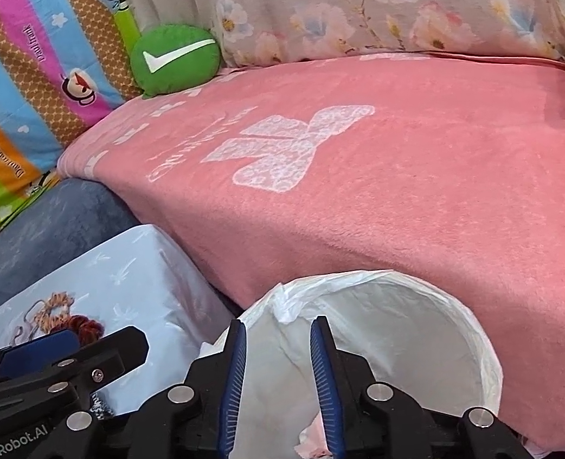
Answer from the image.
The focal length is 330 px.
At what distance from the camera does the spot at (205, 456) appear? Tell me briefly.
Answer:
The camera is 6.2 centimetres from the spot at (205, 456).
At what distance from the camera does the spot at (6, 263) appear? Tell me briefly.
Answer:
The camera is 65.3 centimetres from the spot at (6, 263).
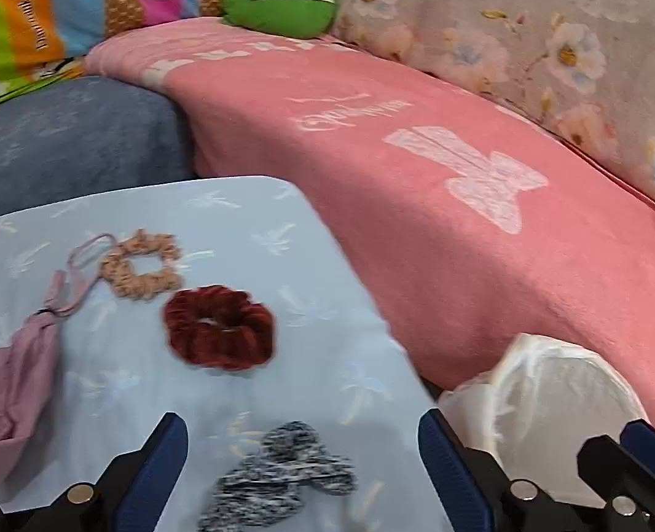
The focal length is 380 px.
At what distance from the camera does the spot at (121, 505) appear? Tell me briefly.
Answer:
The camera is 6.0 centimetres from the spot at (121, 505).
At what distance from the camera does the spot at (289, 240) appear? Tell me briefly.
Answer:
The camera is 36.8 centimetres from the spot at (289, 240).
